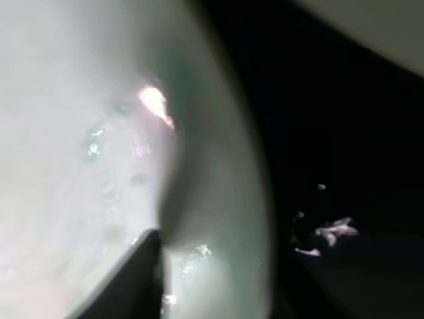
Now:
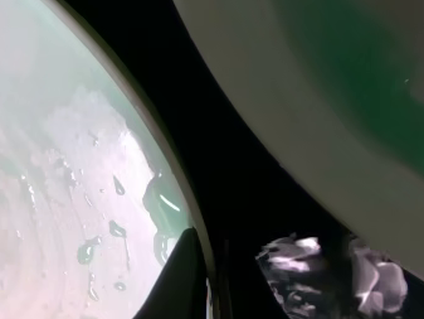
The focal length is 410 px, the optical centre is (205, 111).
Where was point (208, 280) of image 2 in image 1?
on the gripper
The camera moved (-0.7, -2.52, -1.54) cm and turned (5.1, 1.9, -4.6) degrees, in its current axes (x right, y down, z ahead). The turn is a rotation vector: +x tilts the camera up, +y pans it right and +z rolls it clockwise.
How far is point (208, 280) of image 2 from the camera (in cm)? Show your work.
Match in image 1: it moves with the camera, so can't triangulate
Depth by eye ≈ 6.9 cm
